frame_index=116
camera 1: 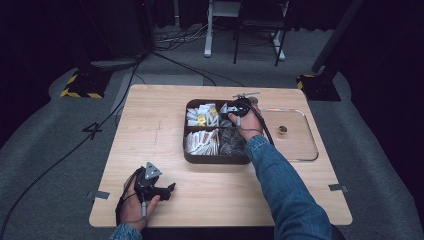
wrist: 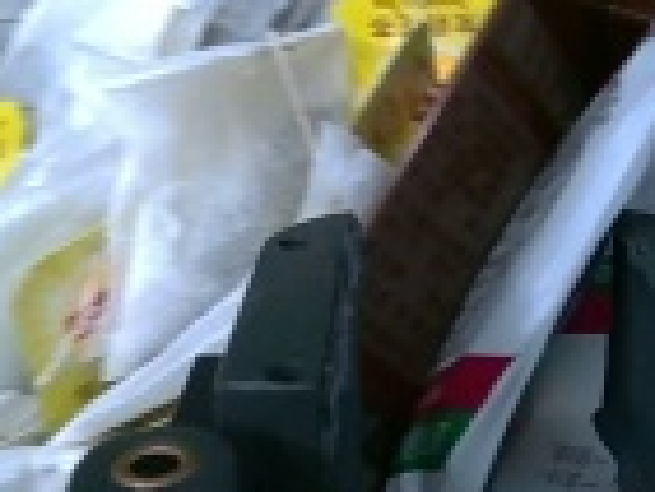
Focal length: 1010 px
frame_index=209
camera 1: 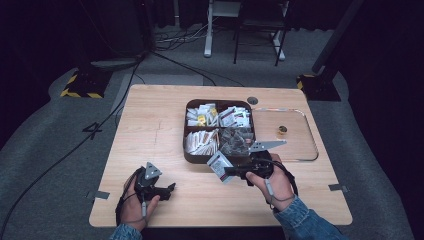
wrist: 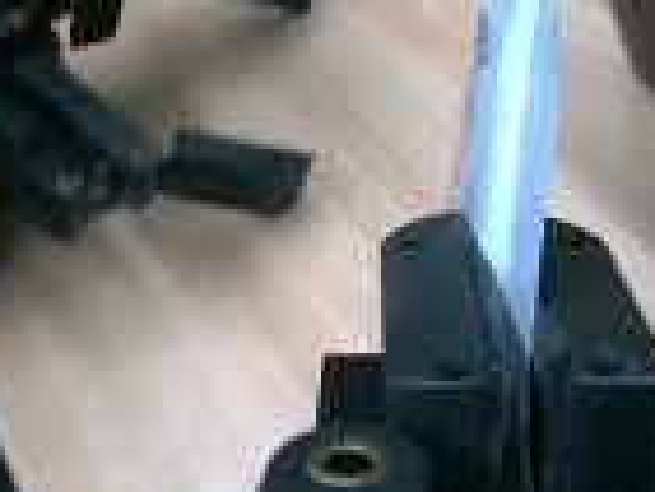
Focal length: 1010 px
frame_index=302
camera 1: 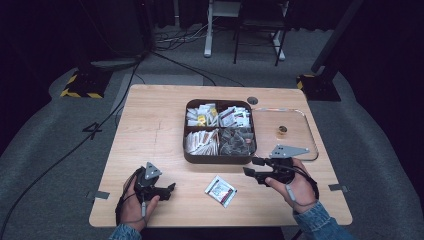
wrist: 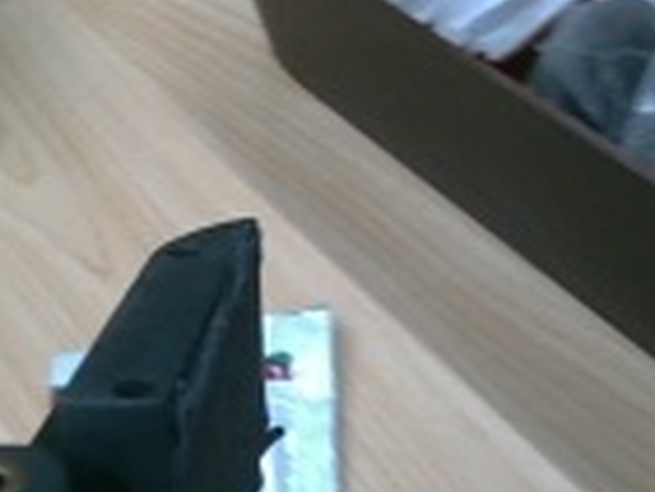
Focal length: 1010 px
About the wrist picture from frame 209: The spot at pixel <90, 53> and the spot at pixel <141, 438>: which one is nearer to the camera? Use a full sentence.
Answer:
In the depth comparison of the spot at pixel <90, 53> and the spot at pixel <141, 438>, the closer one is the spot at pixel <141, 438>.
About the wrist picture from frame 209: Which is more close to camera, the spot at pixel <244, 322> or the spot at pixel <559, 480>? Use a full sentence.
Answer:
Between the spot at pixel <244, 322> and the spot at pixel <559, 480>, the lens is nearest to the spot at pixel <559, 480>.
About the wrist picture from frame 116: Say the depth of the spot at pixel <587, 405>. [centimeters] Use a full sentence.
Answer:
The distance from the camera to the spot at pixel <587, 405> is 12.6 cm.
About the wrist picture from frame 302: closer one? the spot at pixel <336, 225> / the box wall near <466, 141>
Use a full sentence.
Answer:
For the spot at pixel <336, 225> versus the box wall near <466, 141>, closer to the camera is the box wall near <466, 141>.
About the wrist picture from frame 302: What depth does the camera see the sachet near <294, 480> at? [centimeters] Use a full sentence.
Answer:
Relative to the camera, the sachet near <294, 480> sits at a depth of 22.1 cm.
